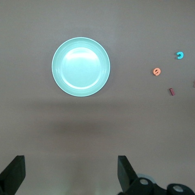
Do you know how wide the green plate seen at <81, 67> is?
1: 197mm 2: 91mm 3: 134mm
=> 1
